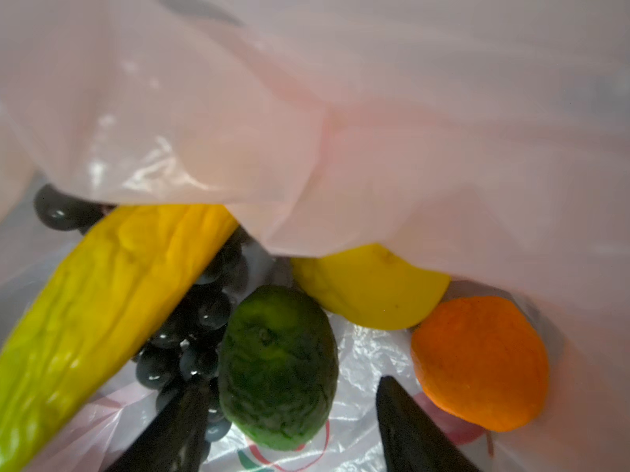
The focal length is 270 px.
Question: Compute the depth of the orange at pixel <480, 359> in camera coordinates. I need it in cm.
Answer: 12.0 centimeters

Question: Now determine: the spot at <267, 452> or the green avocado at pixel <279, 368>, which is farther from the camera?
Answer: the spot at <267, 452>

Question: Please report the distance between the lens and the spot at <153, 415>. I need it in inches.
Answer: 5.8 inches

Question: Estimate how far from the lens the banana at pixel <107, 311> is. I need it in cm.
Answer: 5.2 centimeters

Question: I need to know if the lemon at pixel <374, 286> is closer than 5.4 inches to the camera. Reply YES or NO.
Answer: YES

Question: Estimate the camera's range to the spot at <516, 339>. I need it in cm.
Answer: 12.2 centimeters

